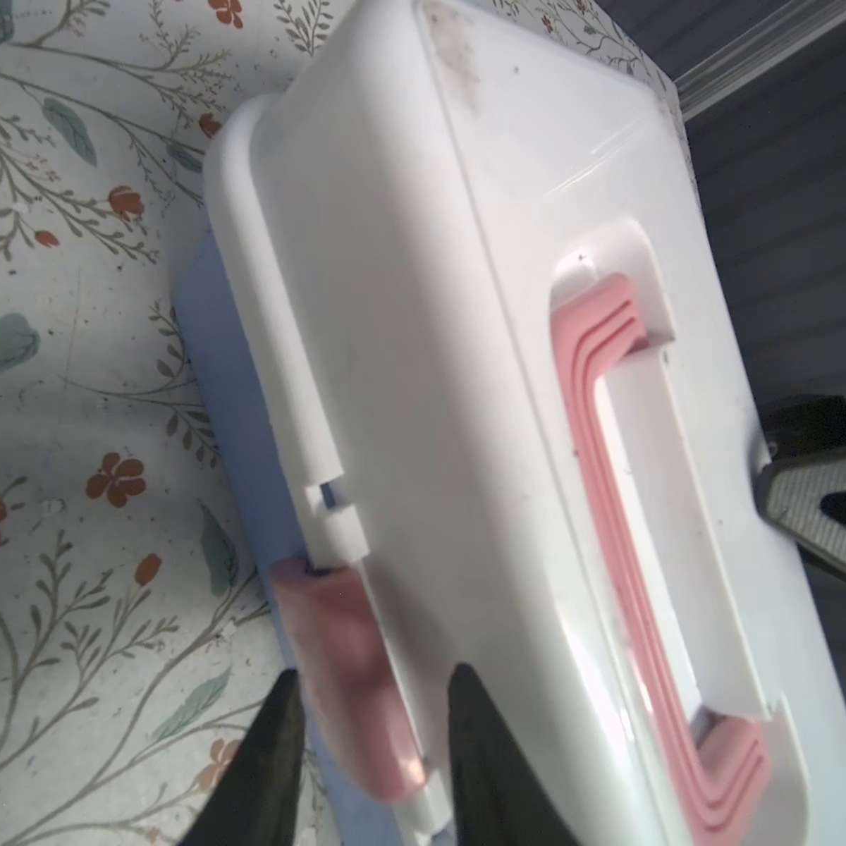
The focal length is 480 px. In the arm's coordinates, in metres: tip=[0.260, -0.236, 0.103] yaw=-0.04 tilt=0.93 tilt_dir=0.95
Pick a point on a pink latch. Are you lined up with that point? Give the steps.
Pink latch: at (719, 773)
Where the gripper would land, going straight down: (326, 683)
Error right in the image ≈ 0.086 m
Error up in the image ≈ -0.023 m
Image right, in the arm's axes = (cos(yaw), sin(yaw)) = (cos(-0.04), sin(-0.04)) = (0.999, -0.040)
Image up, in the arm's axes = (-sin(yaw), cos(yaw)) = (0.040, 0.999)
Move = error right × image right + error up × image up = 0.086 × (0.999, -0.040) + (-0.023) × (0.040, 0.999) = (0.085, -0.026) m
Target = tip + move = (0.260, -0.236) + (0.085, -0.026) = (0.345, -0.262) m
Distance to move = √(0.085² + (-0.026)²) = 0.089 m
Lined up (within 0.02 m)? 0.089 ≥ 0.02, so no
